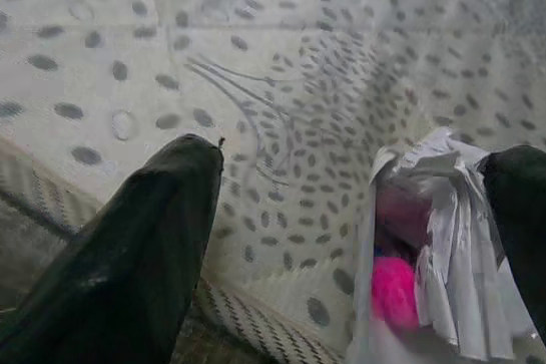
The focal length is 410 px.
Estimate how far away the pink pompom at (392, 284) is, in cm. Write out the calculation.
Real size ≈ 1.7 cm
Endpoints: (390, 258), (396, 325)
Size in pixels = √((396 − 390)² + (325 − 258)²) = 67 px
Distance = focal length × real size / size in pixels = 410 × 1.7 / 67 = 10.4 cm
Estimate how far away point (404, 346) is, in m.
0.107
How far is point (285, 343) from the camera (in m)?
0.108
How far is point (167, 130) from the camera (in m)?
0.132
